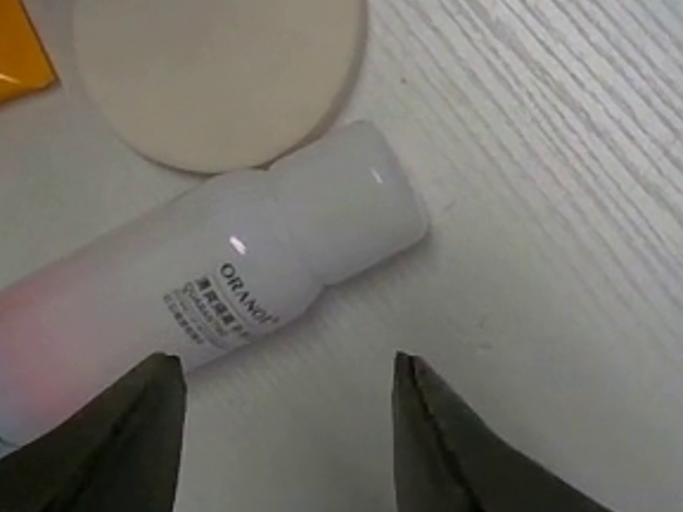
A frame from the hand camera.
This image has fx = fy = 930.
Operator: Next, the distance between the surface at (368, 392) and the surface at (525, 242). Report lengths in millimeters. Reply in plain English.
Robot: As the crow flies, the surface at (368, 392) to the surface at (525, 242) is 63 mm.
Operator: Distance of the surface at (323, 250) relative to the surface at (124, 197), in millimeters? Reply in plain English.
Robot: The actual distance between the surface at (124, 197) and the surface at (323, 250) is close to 80 mm.
Operator: what is distance between the surface at (466, 264) and the surface at (216, 342)
Report lengths in millimeters. Reply in plain English.
Robot: The 3D distance between the surface at (466, 264) and the surface at (216, 342) comes to 74 mm.
